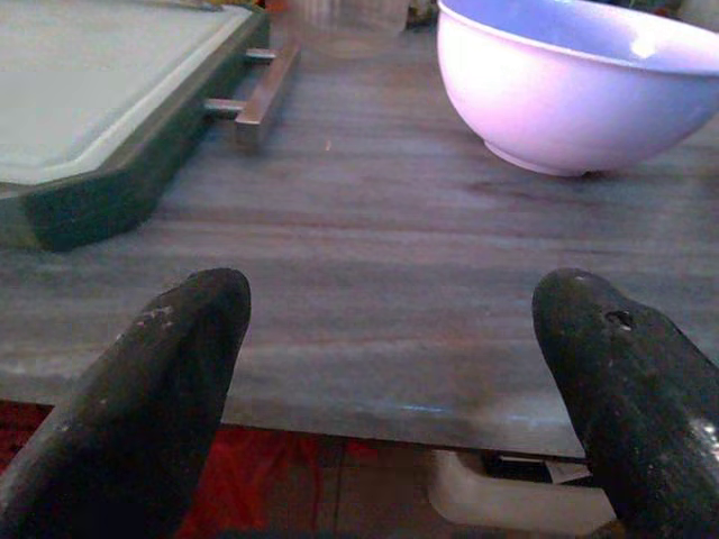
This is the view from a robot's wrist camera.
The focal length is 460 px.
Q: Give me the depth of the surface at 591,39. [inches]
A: 10.2 inches
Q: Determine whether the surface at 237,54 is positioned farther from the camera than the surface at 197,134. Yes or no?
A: yes
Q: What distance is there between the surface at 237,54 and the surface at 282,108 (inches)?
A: 2.0 inches
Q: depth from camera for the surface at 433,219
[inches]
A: 7.4 inches
